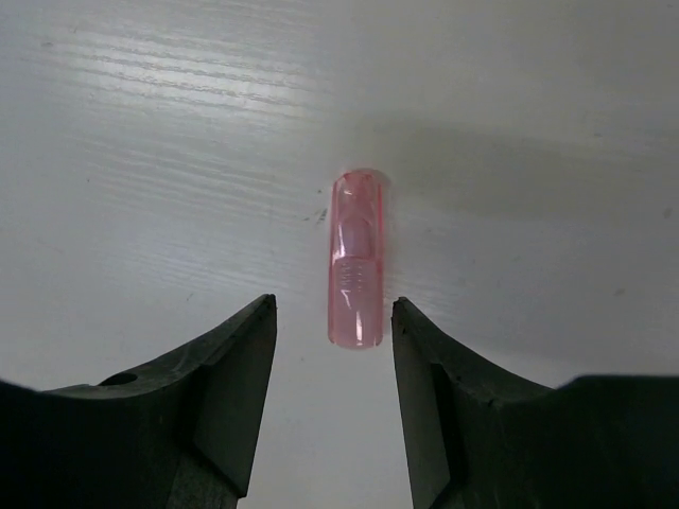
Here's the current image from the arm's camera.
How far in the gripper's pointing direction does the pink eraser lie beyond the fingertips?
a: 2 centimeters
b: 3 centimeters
b: 3 centimeters
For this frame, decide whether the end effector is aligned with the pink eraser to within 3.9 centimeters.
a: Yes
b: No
a: Yes
